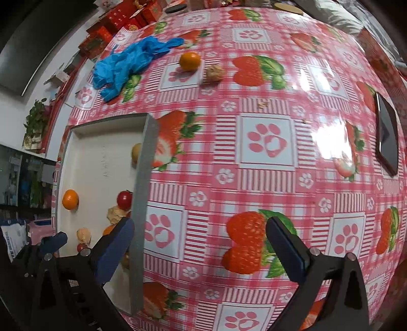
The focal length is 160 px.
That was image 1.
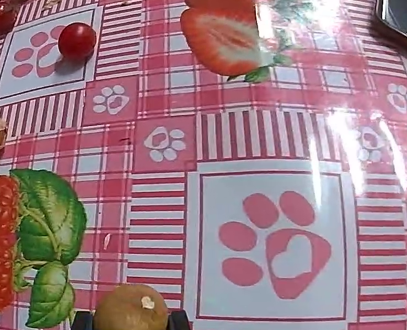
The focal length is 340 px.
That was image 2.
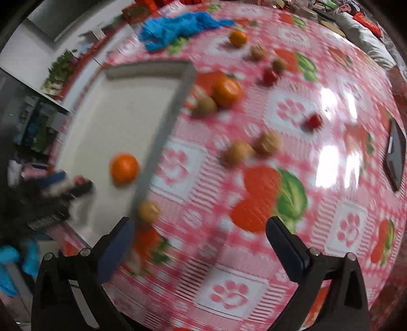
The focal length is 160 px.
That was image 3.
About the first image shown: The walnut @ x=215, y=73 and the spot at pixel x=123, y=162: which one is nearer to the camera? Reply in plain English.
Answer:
Closer: the walnut @ x=215, y=73
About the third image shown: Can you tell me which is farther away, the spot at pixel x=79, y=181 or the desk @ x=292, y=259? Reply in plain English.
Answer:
The spot at pixel x=79, y=181 is deeper.
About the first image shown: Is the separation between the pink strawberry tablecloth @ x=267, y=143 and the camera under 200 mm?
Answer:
Yes
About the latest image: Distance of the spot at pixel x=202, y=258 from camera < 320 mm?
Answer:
Yes
